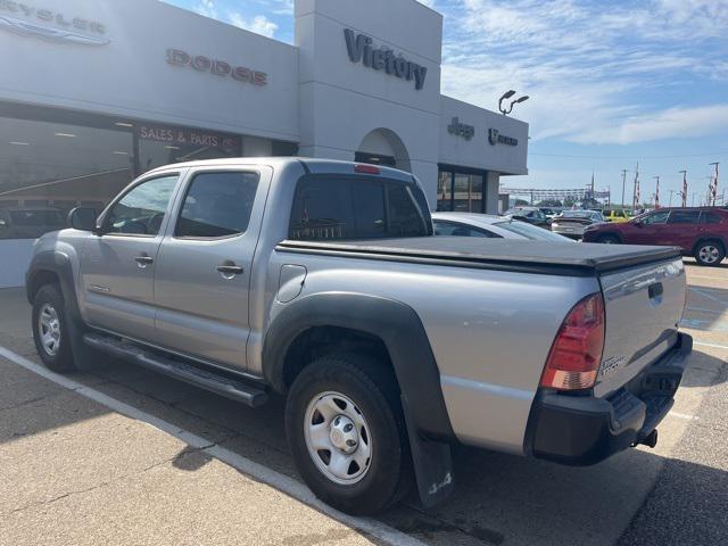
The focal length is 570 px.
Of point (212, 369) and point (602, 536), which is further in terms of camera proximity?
point (212, 369)

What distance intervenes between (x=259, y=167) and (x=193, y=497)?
2.01 meters

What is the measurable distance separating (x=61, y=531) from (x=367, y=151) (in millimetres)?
14638

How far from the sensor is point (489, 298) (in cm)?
245

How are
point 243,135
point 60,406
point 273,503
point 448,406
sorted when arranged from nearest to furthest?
point 448,406 < point 273,503 < point 60,406 < point 243,135

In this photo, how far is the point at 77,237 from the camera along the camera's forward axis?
498 cm

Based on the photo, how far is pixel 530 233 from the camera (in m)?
7.45

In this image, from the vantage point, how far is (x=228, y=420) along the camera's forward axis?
14.1ft

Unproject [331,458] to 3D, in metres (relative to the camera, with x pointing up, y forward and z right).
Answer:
(-1.01, 3.08, -0.18)

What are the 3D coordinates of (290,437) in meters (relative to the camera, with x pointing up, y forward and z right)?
(-0.94, 3.24, -0.42)

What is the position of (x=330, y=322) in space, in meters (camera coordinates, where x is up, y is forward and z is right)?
(-0.26, 2.95, -0.17)

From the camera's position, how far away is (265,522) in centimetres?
294

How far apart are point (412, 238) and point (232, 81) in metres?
9.57

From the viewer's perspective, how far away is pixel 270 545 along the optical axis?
274cm

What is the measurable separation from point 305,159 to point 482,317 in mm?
1780

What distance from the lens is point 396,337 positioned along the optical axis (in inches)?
106

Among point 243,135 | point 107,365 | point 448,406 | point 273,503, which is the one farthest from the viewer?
point 243,135

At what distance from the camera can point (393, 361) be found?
8.98 feet

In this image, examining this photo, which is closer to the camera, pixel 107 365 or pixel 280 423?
pixel 280 423

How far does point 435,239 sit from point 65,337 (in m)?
3.45

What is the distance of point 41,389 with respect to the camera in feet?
16.0

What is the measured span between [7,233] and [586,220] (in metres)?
22.1
